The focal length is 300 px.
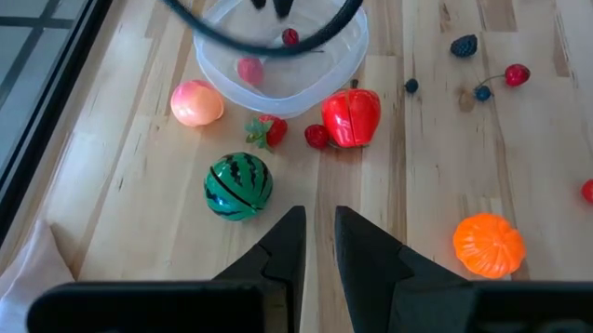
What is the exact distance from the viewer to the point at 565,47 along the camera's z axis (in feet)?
1.111

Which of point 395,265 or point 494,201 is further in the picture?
point 494,201

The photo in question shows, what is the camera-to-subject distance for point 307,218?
0.957 ft

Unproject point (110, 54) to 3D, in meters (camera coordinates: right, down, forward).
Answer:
(-0.245, -0.148, 0.396)

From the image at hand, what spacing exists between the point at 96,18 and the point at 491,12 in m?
0.519

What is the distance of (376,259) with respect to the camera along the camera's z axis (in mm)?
67

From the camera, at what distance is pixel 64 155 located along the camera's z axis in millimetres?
342

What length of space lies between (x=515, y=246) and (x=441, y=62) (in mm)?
214

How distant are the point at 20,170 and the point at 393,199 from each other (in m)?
0.397

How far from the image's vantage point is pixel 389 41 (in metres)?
0.364

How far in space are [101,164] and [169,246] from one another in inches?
5.13

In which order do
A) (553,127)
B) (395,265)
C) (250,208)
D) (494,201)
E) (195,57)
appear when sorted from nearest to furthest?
(395,265) → (250,208) → (494,201) → (553,127) → (195,57)

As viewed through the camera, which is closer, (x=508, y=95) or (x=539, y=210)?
(x=539, y=210)

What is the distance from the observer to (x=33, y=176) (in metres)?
0.335

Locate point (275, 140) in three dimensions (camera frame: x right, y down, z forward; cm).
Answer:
(-2.2, -2.6, 31.1)

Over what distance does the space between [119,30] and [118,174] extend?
21.8 cm

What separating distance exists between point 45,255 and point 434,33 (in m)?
0.476

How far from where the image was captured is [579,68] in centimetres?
32.7

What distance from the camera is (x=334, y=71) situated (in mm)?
353

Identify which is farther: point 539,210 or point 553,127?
point 553,127

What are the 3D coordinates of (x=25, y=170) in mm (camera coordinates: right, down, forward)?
(-297, 5, 329)

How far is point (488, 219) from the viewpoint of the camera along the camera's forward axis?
9.88 inches

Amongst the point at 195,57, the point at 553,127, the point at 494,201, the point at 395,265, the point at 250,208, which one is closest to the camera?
the point at 395,265
